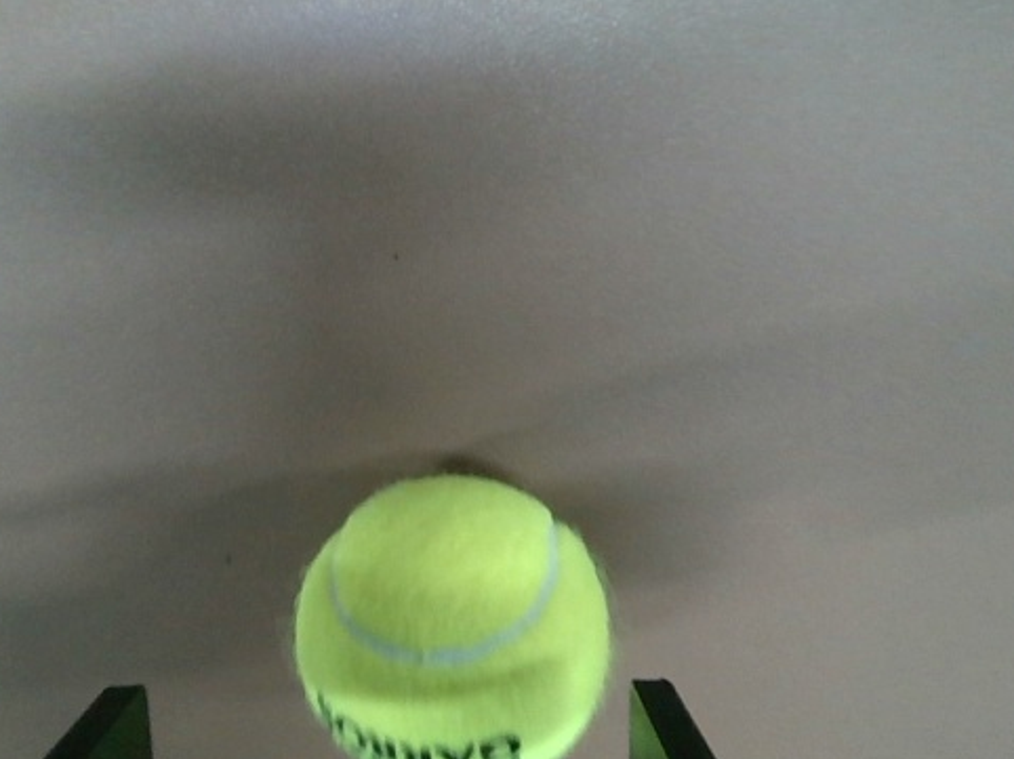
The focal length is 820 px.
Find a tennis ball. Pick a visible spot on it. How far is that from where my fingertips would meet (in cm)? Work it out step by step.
Where the fingertips would meet: pixel (390, 698), depth: about 16.4 cm
Tennis ball: pixel (451, 610), depth: about 15.5 cm
Ahead = object depth - fingertip depth = 15.5 - 16.4 = -0.9 cm
Right of the fingertips: about 1.2 cm
Down from the fingertips: about -2.0 cm
Total distance = sqrt(ahead^2 + right^2 + down^2) = sqrt((-0.9)^2 + 1.2^2 + (-2.0)^2) = 2.5 cm
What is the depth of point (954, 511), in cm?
20.5
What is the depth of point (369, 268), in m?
0.179
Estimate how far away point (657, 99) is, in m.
0.165
